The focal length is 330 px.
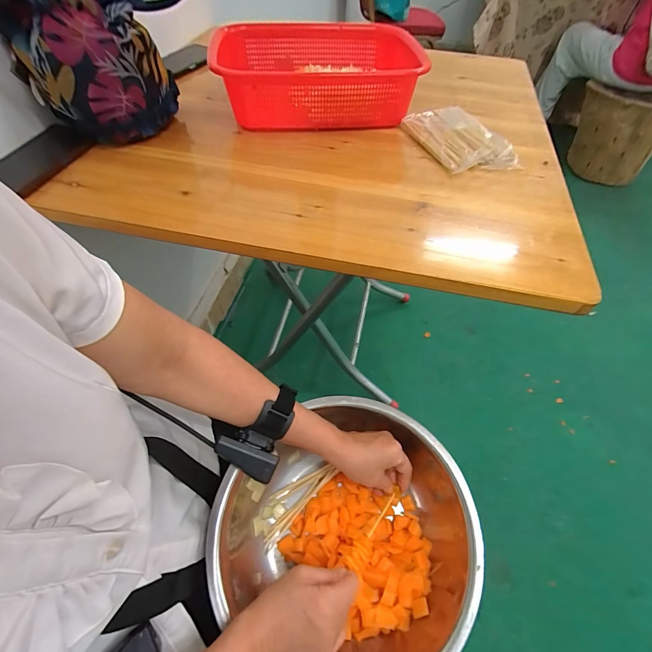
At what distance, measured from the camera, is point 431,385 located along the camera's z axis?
109.2 centimetres

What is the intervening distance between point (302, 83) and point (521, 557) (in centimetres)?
112.7

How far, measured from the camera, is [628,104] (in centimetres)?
147.0

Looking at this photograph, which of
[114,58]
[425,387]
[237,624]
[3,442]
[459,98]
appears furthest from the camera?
[425,387]

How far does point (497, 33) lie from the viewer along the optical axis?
170.6cm

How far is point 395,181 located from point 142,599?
547 mm

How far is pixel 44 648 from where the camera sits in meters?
0.157

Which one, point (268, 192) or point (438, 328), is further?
point (438, 328)

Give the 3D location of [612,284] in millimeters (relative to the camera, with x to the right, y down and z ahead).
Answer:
(1245, -178, 1391)

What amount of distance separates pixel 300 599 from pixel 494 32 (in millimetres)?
2405

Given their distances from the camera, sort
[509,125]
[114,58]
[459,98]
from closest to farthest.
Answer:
1. [114,58]
2. [509,125]
3. [459,98]

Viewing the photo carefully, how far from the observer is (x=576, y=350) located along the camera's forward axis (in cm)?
115.3

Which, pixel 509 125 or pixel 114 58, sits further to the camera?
pixel 509 125

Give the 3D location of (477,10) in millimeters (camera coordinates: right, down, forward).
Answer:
(935, -1919, 2044)

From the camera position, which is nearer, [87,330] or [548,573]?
[87,330]

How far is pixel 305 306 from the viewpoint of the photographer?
2.487 feet

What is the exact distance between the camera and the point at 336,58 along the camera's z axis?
2.104 ft

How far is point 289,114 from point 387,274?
13.43 inches

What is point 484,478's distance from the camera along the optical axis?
927 mm

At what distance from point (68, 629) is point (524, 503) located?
3.394ft

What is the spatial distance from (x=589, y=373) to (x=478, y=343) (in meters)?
0.383

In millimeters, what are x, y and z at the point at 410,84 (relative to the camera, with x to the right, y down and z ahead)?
(126, -354, 492)

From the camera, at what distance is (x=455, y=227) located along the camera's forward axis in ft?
1.335
